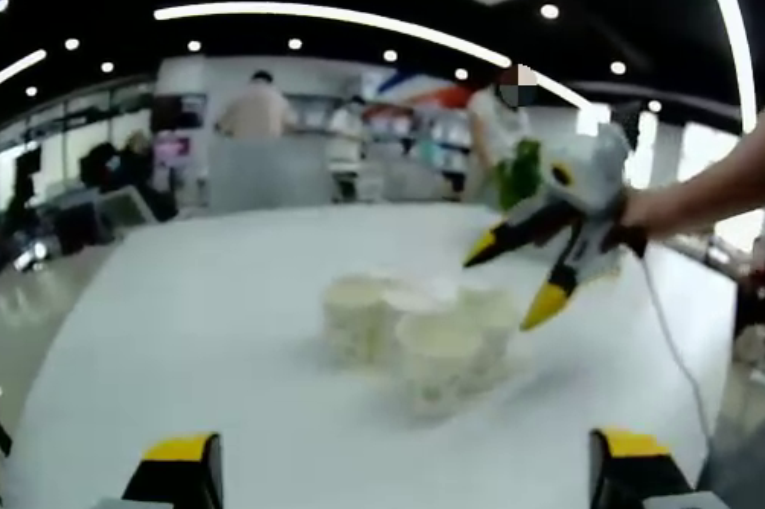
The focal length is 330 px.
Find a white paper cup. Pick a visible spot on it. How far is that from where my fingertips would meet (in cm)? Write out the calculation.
Where the fingertips would meet: at (391, 422), depth ≈ 12.4 cm
White paper cup: at (441, 345), depth ≈ 27.1 cm
Ahead = object depth - fingertip depth = 27.1 - 12.4 = 14.7 cm
Right of the fingertips ≈ 3.9 cm
Down from the fingertips ≈ -1.0 cm
Straight-line distance = √(ahead² + right² + down²) = √(14.7² + 3.9² + (-1.0)²) = 15.2 cm
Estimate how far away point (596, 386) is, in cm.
34.2
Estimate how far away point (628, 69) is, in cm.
275.2
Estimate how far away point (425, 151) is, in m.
5.042
